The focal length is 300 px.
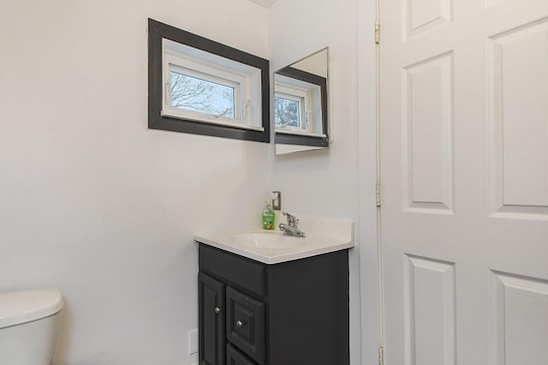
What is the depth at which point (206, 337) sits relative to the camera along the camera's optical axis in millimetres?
1561

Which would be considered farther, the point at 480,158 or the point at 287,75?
the point at 287,75

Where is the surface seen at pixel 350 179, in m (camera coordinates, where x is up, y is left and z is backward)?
(0.01, -0.37, -1.52)

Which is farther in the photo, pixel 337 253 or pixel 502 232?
pixel 337 253

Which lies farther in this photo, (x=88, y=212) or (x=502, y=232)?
(x=88, y=212)

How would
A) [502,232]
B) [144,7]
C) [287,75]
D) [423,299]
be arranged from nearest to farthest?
[502,232], [423,299], [144,7], [287,75]

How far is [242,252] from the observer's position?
1288mm

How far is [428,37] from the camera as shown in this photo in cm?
124

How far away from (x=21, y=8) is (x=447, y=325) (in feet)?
6.86

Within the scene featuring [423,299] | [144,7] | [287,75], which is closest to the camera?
[423,299]

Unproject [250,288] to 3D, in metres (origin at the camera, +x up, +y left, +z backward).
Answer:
(-0.45, 0.10, -1.27)

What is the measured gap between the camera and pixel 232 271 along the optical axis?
1373 mm

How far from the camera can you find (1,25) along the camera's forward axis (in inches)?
44.4

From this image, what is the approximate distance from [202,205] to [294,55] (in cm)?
104

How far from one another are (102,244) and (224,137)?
85cm

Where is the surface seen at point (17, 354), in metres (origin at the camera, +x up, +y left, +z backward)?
(-0.57, 0.85, -0.95)

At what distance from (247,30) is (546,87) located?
1.52 metres

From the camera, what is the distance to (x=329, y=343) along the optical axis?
1.40 meters

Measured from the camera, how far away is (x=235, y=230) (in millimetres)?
1812

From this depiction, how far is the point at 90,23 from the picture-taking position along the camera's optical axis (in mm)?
1330

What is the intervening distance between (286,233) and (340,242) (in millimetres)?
329

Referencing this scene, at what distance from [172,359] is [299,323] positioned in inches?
29.8

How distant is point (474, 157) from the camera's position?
3.70 feet
